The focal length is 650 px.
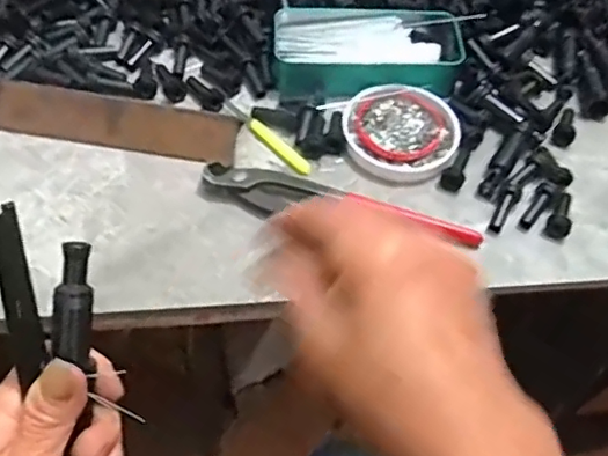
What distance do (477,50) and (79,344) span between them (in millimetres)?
415

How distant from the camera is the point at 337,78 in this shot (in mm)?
535

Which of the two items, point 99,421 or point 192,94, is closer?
point 99,421

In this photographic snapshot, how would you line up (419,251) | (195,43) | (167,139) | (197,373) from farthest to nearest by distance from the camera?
1. (197,373)
2. (195,43)
3. (167,139)
4. (419,251)

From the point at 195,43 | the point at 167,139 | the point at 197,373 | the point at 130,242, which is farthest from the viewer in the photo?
the point at 197,373

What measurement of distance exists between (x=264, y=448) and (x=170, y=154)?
75.7 centimetres

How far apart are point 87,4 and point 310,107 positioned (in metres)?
0.229

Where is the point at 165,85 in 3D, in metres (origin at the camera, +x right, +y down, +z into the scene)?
(-0.110, -0.114, 0.519)

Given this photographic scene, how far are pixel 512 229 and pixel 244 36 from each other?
0.277 metres

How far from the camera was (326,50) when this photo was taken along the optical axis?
544 millimetres

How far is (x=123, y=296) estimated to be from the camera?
1.381 feet

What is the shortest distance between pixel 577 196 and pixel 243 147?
261 millimetres

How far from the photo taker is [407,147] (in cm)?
50.6

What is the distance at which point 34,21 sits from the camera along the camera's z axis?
1.805 ft

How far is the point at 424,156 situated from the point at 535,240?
10.4cm

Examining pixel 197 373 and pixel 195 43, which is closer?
pixel 195 43

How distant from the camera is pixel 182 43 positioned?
1.804 feet

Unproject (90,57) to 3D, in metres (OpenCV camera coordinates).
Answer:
(-0.176, -0.141, 0.540)

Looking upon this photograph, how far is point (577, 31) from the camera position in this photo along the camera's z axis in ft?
1.953

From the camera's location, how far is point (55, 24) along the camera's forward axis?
0.554 metres

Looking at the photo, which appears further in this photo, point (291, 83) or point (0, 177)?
point (291, 83)

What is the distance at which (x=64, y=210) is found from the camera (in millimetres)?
467

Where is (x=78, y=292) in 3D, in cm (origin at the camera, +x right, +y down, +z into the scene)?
(-10.7, 3.1, 31.1)
